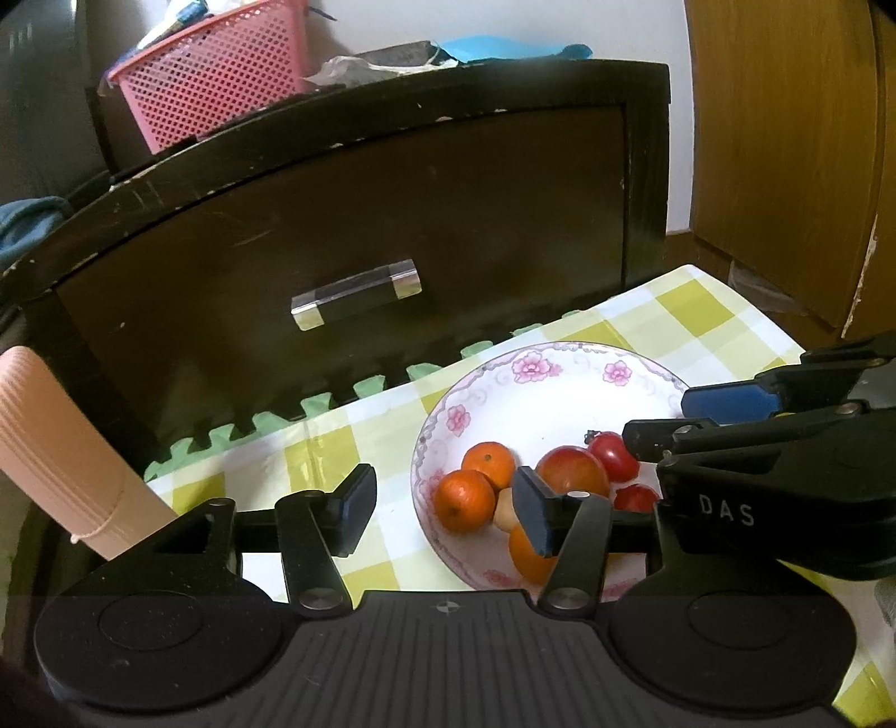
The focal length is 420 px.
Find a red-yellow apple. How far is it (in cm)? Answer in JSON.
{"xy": [572, 468], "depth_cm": 20.6}
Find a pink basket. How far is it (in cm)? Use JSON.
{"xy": [219, 73], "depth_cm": 32.4}
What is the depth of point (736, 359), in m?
0.28
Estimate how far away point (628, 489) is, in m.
0.21
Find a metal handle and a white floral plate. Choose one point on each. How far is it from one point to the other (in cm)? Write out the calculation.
Metal handle: at (356, 294), depth ≈ 27.7 cm
White floral plate: at (572, 387), depth ≈ 28.4 cm
Difference in the image plane ≈ 16.2 cm
Depth difference = 28.4 - 27.7 = 0.7 cm
Total distance = sqrt(difference in the image plane^2 + depth difference^2) = sqrt(16.2^2 + 0.7^2) = 16.2 cm
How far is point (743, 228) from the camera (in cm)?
65.2
